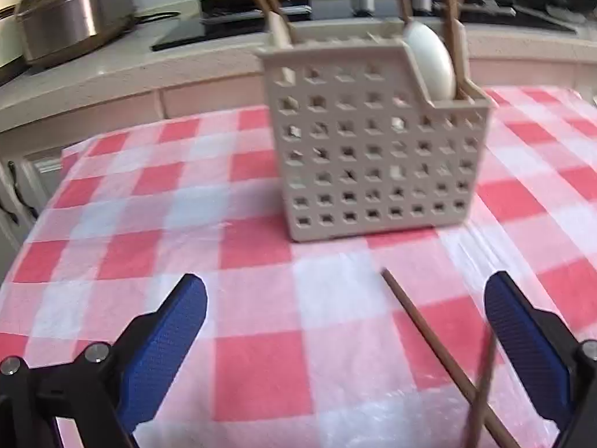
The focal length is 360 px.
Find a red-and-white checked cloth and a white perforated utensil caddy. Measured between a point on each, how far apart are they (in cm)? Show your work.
Red-and-white checked cloth: at (307, 425), depth ≈ 15.5 cm
White perforated utensil caddy: at (371, 155), depth ≈ 23.2 cm
Difference across the image ≈ 14.9 cm
Depth difference = 23.2 − 15.5 = 7.7 cm
Distance = √(difference across the image² + depth difference²) = √(14.9² + 7.7²) = 16.8 cm
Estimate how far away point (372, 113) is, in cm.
21.3
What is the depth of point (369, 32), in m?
0.258
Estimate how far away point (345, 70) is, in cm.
19.7
